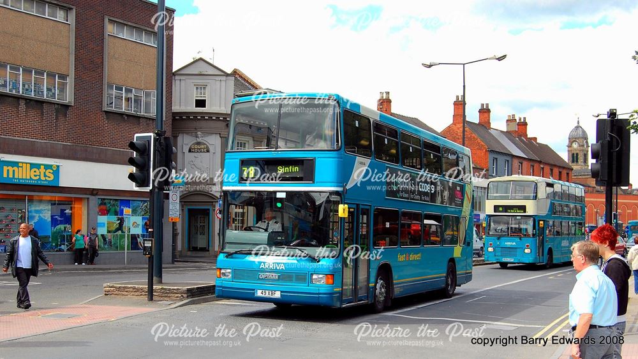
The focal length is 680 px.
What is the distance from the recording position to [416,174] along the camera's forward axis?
15664mm

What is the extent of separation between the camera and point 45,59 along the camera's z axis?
2778 centimetres

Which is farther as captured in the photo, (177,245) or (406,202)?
(177,245)

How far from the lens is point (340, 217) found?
1229 cm

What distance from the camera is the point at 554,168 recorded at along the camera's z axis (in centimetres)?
7769

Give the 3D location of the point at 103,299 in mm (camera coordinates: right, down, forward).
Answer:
(-4685, 2602, 14844)

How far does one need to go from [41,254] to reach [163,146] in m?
3.37

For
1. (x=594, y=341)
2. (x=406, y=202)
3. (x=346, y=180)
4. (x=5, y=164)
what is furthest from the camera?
(x=5, y=164)

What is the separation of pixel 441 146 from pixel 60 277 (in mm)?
13111

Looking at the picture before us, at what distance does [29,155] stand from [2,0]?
598cm

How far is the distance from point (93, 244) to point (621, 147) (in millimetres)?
23539

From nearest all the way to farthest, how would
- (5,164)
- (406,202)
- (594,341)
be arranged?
(594,341) → (406,202) → (5,164)

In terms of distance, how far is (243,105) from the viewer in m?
13.2

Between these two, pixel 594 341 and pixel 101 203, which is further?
pixel 101 203

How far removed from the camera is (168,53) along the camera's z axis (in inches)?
1326

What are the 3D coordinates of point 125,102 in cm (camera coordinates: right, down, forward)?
(-891, -355, 3150)

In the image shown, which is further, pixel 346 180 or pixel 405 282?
pixel 405 282

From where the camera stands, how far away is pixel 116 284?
15156mm

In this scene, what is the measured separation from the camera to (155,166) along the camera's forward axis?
46.6ft

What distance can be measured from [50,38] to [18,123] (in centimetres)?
390

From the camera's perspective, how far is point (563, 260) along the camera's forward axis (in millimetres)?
35500

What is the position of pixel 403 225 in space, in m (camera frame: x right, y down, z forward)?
(1.86, 1.01, 15.07)

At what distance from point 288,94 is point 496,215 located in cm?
2148
